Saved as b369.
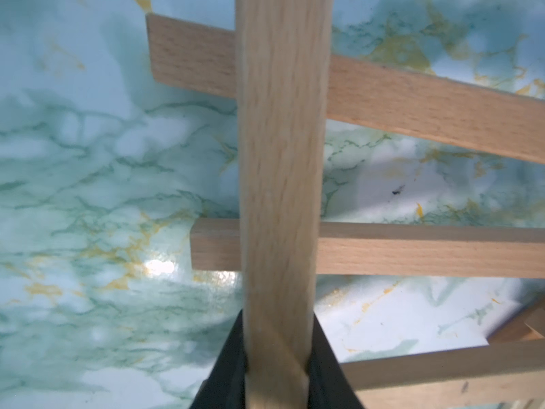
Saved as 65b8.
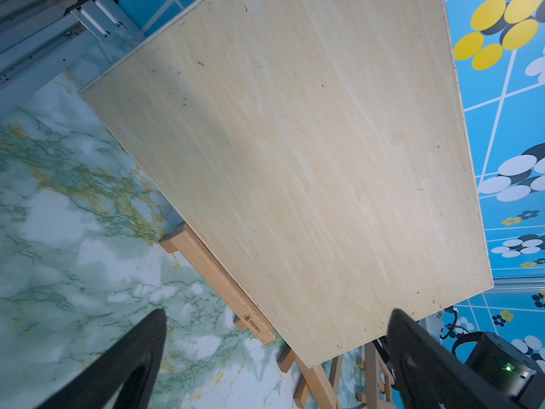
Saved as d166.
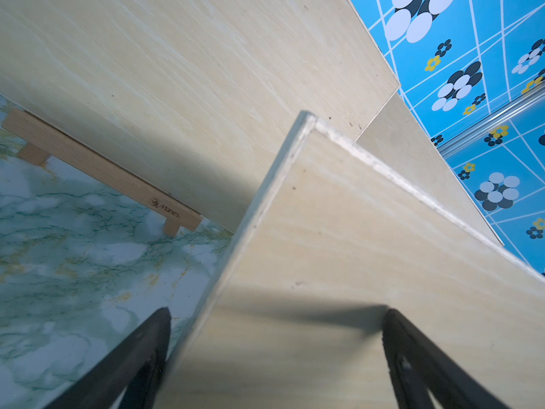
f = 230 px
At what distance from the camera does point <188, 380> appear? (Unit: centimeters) 8.3 cm
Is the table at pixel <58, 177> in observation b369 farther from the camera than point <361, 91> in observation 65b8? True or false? false
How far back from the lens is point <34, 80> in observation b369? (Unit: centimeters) 7.9 cm
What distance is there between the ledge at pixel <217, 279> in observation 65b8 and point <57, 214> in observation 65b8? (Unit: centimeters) 16.9 cm
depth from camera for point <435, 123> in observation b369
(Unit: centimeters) 8.3 cm
